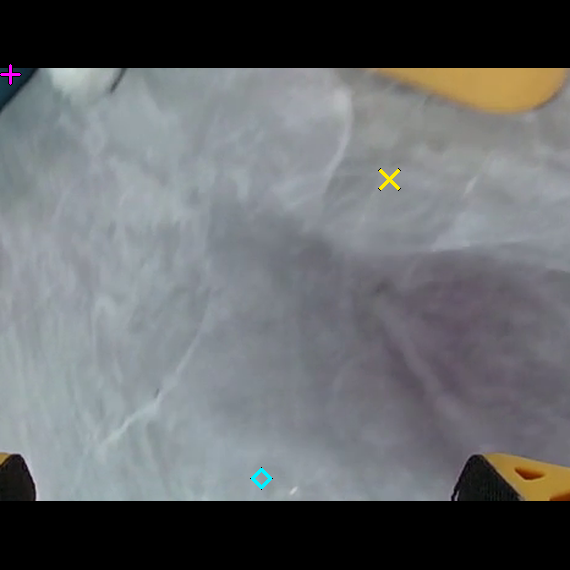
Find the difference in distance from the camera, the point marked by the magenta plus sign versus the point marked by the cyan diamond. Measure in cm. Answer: 11.3 centimetres
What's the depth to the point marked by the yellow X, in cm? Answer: 23.1 centimetres
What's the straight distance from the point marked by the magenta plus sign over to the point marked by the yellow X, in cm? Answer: 28.4 centimetres
